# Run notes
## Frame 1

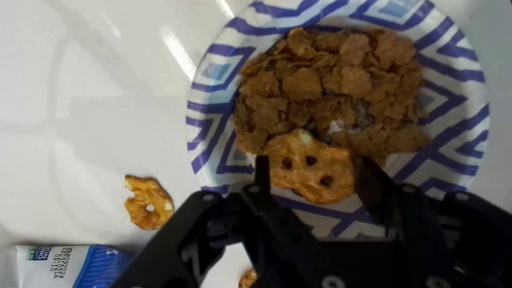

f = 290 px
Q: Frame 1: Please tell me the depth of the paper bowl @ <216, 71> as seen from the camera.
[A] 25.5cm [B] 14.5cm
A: B
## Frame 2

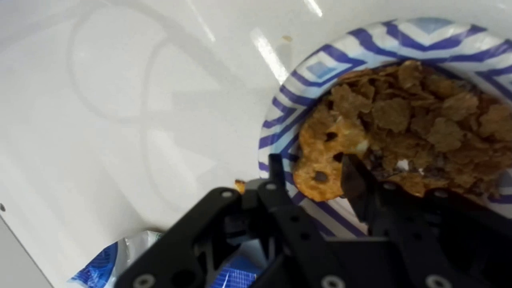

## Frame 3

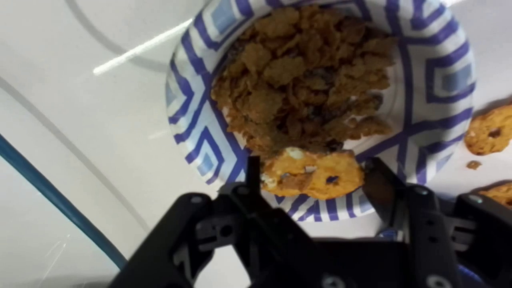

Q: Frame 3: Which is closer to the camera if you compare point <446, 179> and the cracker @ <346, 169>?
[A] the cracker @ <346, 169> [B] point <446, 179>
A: A
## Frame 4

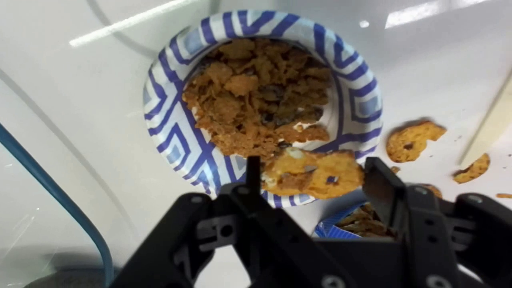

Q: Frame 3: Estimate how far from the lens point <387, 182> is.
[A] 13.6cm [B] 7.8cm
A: A
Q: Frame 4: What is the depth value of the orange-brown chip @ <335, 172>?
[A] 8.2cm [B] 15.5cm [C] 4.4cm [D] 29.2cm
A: B
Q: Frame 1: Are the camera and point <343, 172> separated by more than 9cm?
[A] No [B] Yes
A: B
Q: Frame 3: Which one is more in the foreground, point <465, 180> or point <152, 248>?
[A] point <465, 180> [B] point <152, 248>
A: B
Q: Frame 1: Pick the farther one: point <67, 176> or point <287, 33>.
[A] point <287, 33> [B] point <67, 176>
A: B
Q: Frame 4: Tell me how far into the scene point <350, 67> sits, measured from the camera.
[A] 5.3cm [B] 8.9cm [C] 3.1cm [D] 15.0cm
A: D
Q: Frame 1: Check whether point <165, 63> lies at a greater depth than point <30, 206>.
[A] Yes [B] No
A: B
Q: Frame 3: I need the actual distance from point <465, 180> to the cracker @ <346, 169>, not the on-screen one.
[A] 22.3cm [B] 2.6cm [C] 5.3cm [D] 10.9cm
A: D
